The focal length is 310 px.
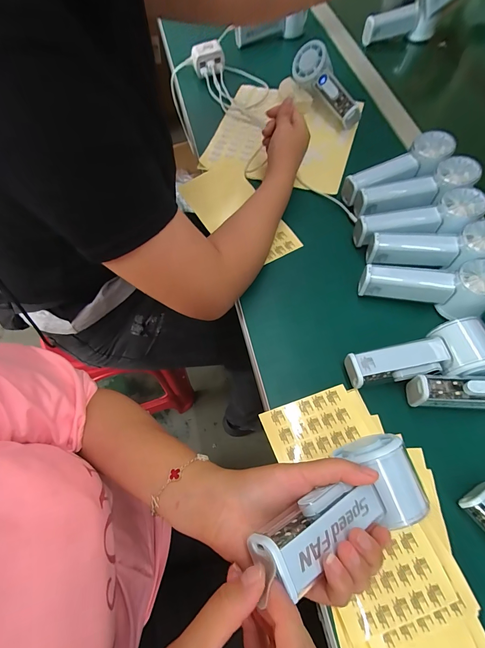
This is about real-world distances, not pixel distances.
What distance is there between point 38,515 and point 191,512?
0.357 ft

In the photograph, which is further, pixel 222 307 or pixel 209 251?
pixel 222 307

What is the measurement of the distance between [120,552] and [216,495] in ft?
0.697

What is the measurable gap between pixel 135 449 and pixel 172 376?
2.398ft

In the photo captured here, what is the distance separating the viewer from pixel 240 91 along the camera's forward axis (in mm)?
690

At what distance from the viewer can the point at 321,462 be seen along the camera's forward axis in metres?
0.220

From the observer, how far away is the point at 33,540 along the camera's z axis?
0.176 meters

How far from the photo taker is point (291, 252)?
483 millimetres

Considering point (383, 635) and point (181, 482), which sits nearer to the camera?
point (181, 482)

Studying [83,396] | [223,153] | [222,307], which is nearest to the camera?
[83,396]

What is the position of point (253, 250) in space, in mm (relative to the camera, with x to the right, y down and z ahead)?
(9, -84, 397)

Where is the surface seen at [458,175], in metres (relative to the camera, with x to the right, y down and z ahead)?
(0.292, -0.196, 0.495)

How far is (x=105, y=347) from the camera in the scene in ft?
1.834

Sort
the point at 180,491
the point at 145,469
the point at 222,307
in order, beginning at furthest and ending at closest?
the point at 222,307 → the point at 145,469 → the point at 180,491

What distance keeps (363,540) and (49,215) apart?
1.226ft

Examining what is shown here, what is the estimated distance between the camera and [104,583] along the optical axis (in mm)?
205

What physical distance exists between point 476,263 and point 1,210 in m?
0.538

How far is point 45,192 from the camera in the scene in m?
0.280

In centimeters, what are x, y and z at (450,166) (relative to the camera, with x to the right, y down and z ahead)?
(28.4, -20.9, 50.0)

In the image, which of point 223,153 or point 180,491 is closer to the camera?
point 180,491

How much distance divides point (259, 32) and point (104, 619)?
101.3 centimetres

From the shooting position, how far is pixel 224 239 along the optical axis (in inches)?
15.11

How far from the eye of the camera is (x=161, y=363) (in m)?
0.614
